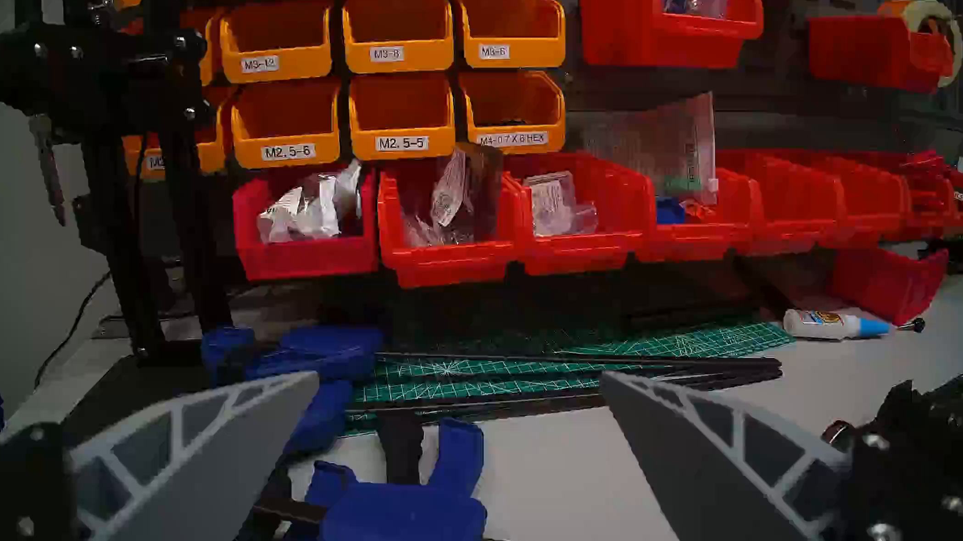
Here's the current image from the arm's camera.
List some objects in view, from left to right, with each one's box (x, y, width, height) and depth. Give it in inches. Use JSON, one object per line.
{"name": "orange plastic bin", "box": [231, 78, 110, 91], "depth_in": 15.7}
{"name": "red plastic bin", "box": [233, 166, 146, 115], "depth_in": 12.9}
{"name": "clear plastic bag", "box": [257, 160, 104, 83], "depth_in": 13.9}
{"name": "orange plastic bin", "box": [349, 72, 106, 88], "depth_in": 16.3}
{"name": "green cutting mat", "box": [353, 322, 440, 81], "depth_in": 14.3}
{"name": "red plastic bin", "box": [378, 159, 141, 129], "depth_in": 13.0}
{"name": "red plastic bin", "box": [504, 153, 151, 123], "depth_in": 14.1}
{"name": "clear plastic bag", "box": [570, 92, 148, 113], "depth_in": 15.9}
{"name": "red plastic bin", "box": [636, 168, 128, 94], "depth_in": 14.2}
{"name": "red plastic bin", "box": [717, 149, 129, 106], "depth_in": 15.6}
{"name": "red plastic bin", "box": [764, 149, 148, 99], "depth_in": 15.7}
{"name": "white glue bottle", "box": [783, 309, 109, 31], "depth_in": 15.5}

